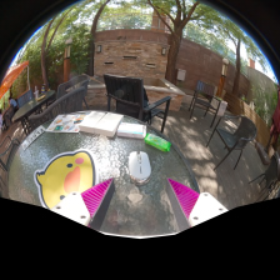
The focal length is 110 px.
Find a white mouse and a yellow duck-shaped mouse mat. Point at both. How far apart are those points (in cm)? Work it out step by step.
White mouse: at (139, 164), depth ~ 28.4 cm
Yellow duck-shaped mouse mat: at (65, 174), depth ~ 24.5 cm
Difference across the image ~ 21.2 cm
Depth difference = 28.4 - 24.5 = 3.9 cm
Straight-line distance = sqrt(difference across the image**2 + depth difference**2) = sqrt(21.2**2 + 3.9**2) = 21.6 cm
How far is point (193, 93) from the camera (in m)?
3.44
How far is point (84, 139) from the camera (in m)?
0.36
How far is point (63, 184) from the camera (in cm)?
22.0
